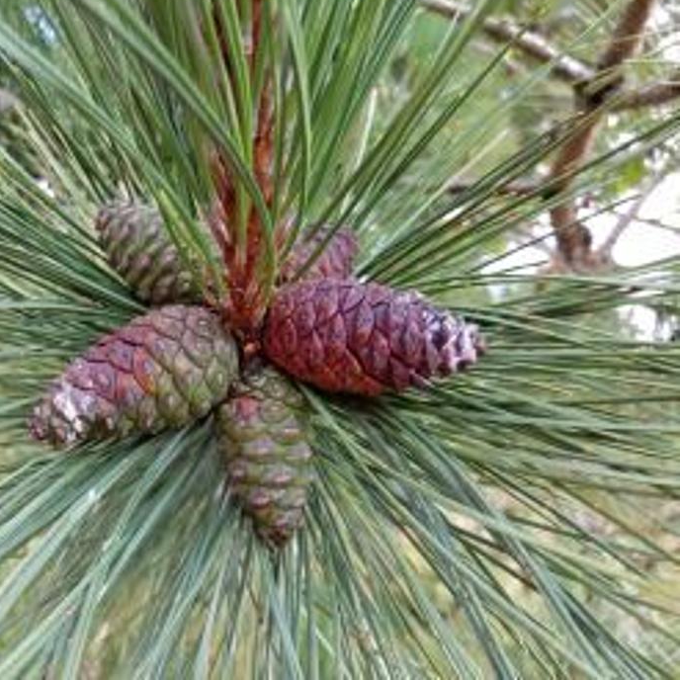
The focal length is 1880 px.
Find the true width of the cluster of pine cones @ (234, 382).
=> Best guess: 141 millimeters.
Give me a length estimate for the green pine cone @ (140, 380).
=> Best guess, 70 millimeters.
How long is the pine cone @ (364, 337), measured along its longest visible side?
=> 69 millimeters or so.
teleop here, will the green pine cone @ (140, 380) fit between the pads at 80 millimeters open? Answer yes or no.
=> Yes.
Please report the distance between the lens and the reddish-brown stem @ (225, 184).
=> 607 millimeters or so.
